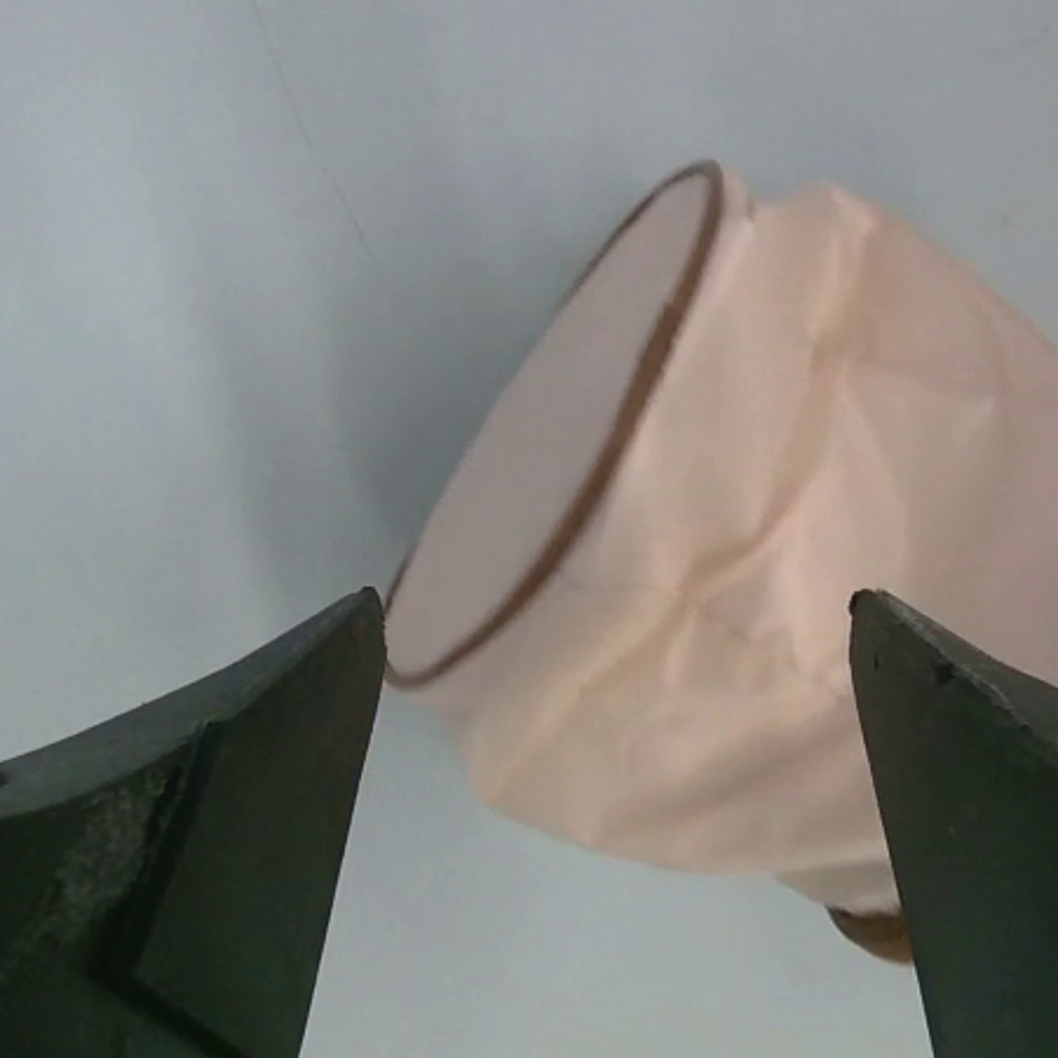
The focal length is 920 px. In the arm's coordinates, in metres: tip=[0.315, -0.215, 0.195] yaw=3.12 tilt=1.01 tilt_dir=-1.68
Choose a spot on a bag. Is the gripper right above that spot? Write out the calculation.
Bag: pixel (655, 695)
Where the gripper would land: (548, 622)
Offset right in the image ≈ 0.018 m
Offset up in the image ≈ -0.018 m
Image right, in the arm's axes = (cos(yaw), sin(yaw)) = (cos(3.12), sin(3.12)) = (-1.000, 0.022)
Image up, in the arm's axes = (-sin(yaw), cos(yaw)) = (-0.022, -1.000)
Move = offset right * image right + offset up * image up = 0.018 * (-1.000, 0.022) + (-0.018) * (-0.022, -1.000) = (-0.018, 0.018) m
New position = tip + move = (0.315, -0.215) + (-0.018, 0.018) = (0.297, -0.197) m
Length of the move = sqrt((-0.018)^2 + 0.018^2) = 0.025 m
Lined up (within 0.02 m)? 0.025 >= 0.02, so no
